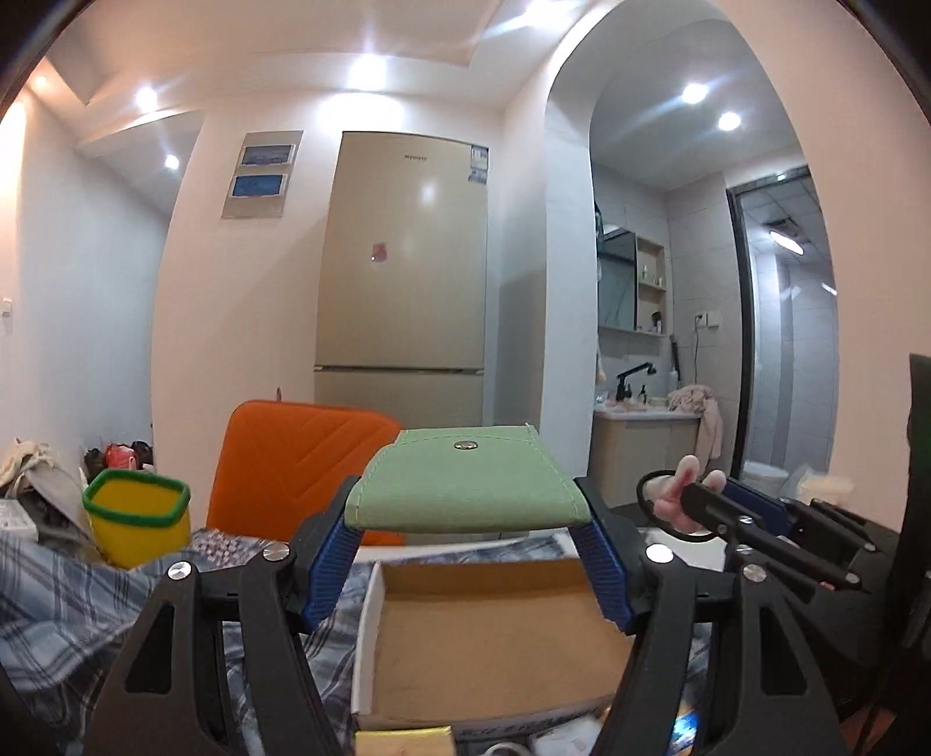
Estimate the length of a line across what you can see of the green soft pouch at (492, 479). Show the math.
Real span ≈ 6.8 cm
Endpoints: (357, 483), (568, 477)
Span in the image = √((568 - 357)² + (483 - 477)²) = 211 px
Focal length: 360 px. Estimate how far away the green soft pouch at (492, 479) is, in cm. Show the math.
Distance = focal length · real span / span in the image = 360 · 6.8 / 211 = 11.6 cm
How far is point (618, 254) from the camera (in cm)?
180.3
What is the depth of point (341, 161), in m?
0.935
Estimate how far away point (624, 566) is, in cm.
7.2
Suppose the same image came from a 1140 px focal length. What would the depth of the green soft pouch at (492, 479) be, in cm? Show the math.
Distance = focal length · real span / span in the image = 1140 · 6.8 / 211 = 36.7 cm
